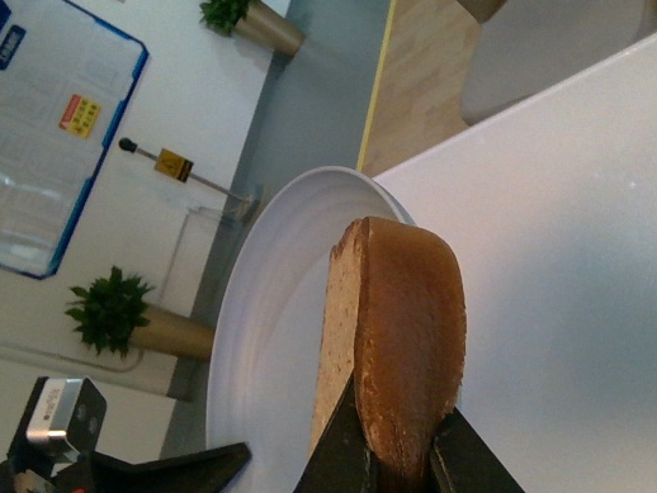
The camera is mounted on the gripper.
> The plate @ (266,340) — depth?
12.3 inches
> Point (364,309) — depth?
3.4 inches
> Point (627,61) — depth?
21.8 inches
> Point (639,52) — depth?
21.4 inches
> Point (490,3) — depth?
51.6 inches
